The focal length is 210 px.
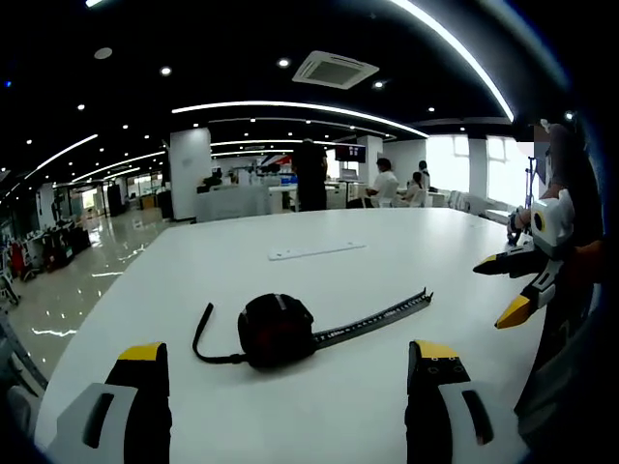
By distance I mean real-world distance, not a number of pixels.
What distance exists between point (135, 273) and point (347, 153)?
13.581 ft

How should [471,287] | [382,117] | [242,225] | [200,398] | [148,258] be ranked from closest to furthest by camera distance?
[200,398] < [471,287] < [148,258] < [242,225] < [382,117]

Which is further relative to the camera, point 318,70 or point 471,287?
point 318,70

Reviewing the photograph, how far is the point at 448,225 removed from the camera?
863 millimetres

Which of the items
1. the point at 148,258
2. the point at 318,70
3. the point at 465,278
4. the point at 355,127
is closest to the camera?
the point at 465,278

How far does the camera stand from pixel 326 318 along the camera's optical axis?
0.998 ft

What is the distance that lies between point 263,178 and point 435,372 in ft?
18.91

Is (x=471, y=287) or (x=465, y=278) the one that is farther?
(x=465, y=278)

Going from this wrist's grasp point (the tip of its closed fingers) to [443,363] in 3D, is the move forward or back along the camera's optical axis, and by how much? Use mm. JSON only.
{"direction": "back", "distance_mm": 51}

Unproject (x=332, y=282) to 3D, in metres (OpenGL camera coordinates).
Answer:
(0.069, -0.077, -0.408)

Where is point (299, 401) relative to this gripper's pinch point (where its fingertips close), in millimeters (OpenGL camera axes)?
(-2, -106, -54)

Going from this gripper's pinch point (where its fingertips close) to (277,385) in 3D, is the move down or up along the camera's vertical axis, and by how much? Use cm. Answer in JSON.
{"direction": "down", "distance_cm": 9.8}

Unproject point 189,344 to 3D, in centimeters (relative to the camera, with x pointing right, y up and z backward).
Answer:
(-15.6, -14.3, -23.9)

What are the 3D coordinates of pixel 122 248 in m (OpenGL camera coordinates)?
(-3.477, -0.085, -2.970)

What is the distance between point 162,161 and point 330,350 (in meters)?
6.92

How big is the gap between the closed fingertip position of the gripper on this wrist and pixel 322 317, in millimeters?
202

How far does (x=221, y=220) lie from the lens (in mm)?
987

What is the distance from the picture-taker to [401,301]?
328 millimetres

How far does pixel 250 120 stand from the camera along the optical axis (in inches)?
198.79

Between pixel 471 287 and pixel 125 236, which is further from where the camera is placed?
pixel 125 236

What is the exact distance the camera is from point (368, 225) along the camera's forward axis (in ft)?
2.74

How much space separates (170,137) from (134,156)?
158.5 centimetres

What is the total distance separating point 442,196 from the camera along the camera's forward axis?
163.56 inches

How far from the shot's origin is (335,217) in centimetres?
97.3

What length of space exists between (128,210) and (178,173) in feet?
6.93

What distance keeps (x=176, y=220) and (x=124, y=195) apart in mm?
2188

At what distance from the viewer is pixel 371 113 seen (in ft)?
14.04
